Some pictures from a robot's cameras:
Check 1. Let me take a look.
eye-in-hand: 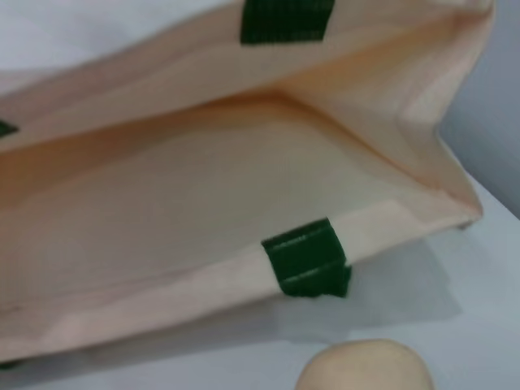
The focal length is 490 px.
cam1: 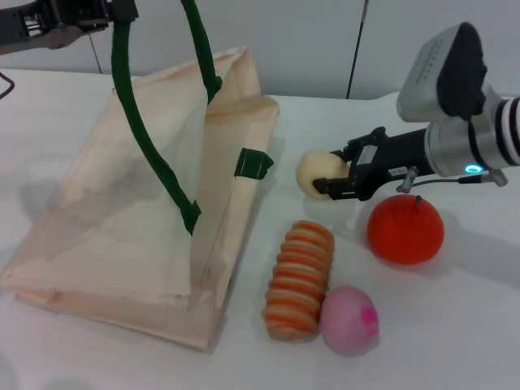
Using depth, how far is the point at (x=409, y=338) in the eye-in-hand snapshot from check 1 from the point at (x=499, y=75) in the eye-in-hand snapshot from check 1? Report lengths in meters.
about 0.200 metres
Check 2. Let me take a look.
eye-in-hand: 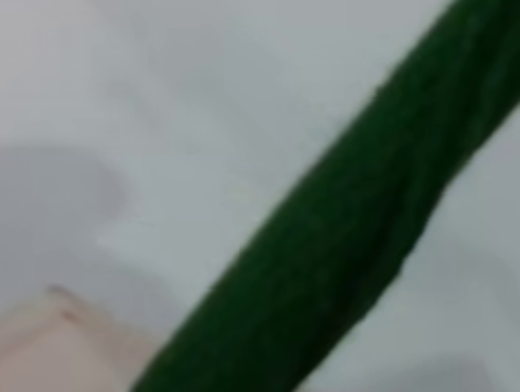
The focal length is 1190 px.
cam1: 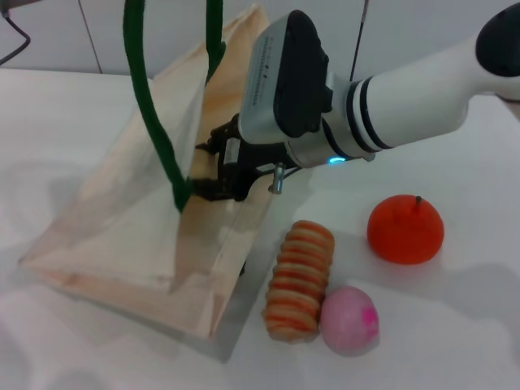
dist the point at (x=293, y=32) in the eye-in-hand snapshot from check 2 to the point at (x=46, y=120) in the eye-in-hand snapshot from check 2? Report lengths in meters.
about 0.131 metres
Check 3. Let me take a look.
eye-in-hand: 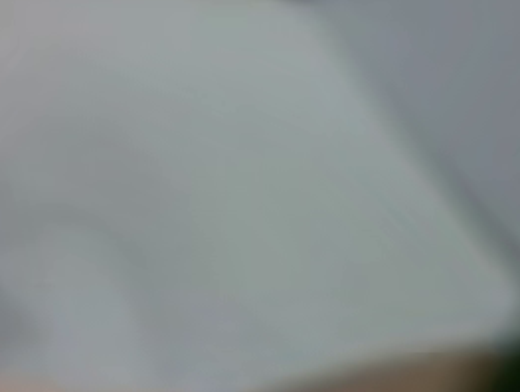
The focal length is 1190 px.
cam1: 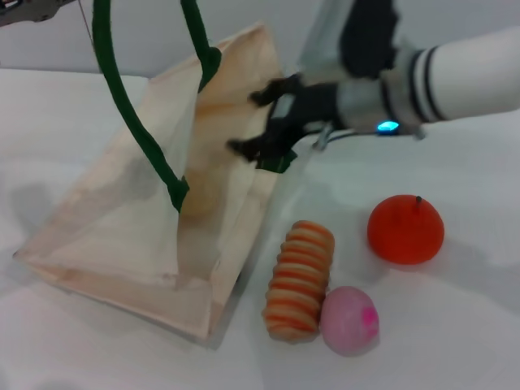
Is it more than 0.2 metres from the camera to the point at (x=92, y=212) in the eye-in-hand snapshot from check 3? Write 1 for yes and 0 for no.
1
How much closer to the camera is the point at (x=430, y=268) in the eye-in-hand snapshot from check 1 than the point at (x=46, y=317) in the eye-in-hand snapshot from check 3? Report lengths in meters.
0.133 metres
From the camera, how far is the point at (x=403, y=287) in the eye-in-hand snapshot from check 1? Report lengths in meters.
about 0.279 metres
